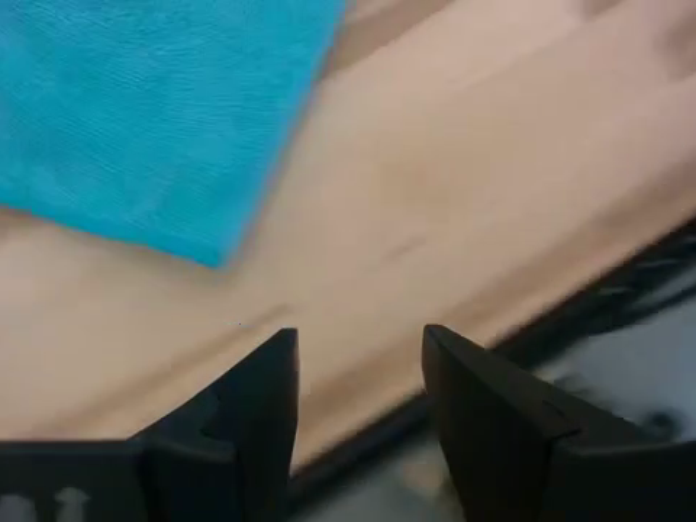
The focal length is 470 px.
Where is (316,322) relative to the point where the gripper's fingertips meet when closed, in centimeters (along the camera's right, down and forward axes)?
(-1.5, 0.4, 7.7)

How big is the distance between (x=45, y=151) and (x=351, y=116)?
117 millimetres

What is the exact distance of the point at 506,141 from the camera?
0.662 ft

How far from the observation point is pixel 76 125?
167 millimetres

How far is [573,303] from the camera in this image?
8.19 inches

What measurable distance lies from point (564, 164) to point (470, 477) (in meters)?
0.164

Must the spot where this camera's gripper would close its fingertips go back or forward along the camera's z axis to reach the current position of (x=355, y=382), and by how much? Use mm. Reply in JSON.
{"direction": "forward", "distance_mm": 80}

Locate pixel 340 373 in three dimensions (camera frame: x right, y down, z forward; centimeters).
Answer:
(-0.4, 4.5, 18.9)

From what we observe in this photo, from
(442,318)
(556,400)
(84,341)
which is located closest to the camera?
(556,400)

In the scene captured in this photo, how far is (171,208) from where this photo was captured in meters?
0.173

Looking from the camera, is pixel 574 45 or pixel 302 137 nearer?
pixel 302 137

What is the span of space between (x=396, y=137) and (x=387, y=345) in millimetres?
85

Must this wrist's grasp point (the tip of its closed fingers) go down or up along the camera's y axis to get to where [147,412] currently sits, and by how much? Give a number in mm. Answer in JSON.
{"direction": "down", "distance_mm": 38}

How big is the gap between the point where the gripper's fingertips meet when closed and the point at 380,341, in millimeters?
84

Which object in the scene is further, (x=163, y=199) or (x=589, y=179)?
(x=589, y=179)

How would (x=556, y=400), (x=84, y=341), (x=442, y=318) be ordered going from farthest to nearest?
(x=442, y=318) > (x=84, y=341) > (x=556, y=400)

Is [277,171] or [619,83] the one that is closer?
[277,171]

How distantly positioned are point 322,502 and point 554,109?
0.622ft

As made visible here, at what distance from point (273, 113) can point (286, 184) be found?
0.091ft

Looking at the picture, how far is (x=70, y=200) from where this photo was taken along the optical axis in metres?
0.167

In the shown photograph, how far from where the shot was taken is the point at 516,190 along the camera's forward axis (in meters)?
0.203

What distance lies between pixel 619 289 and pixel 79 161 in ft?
0.747

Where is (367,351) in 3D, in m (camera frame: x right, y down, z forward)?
(0.008, 0.037, 0.191)

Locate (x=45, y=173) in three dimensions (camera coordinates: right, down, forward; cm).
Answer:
(-11.2, -3.3, 16.5)

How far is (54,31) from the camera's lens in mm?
165

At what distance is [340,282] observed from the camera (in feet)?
0.618

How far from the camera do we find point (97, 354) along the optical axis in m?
0.171
